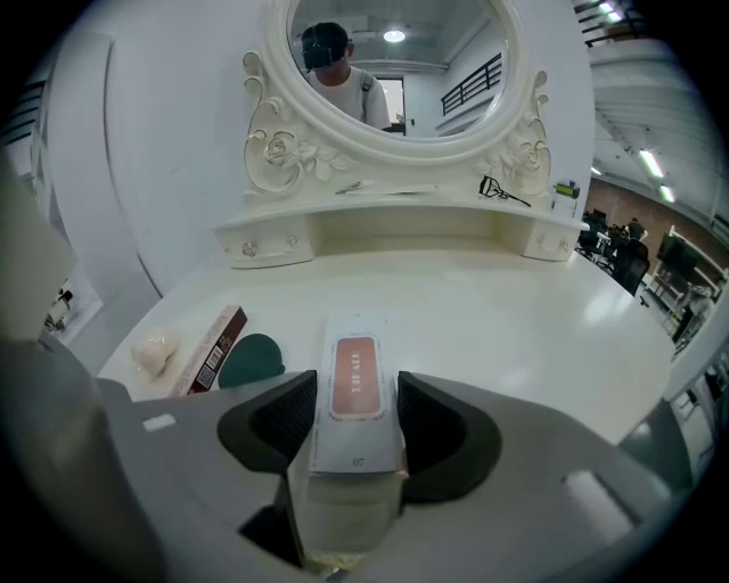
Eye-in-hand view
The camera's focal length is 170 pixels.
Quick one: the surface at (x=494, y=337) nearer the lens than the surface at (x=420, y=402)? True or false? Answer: False
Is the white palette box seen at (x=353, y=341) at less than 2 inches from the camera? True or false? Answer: False
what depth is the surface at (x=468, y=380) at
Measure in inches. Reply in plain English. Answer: By my estimate, the surface at (x=468, y=380) is 4.0 inches from the camera.
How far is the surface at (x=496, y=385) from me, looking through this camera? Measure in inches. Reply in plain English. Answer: Measured from the camera, the surface at (x=496, y=385) is 3.7 inches away.
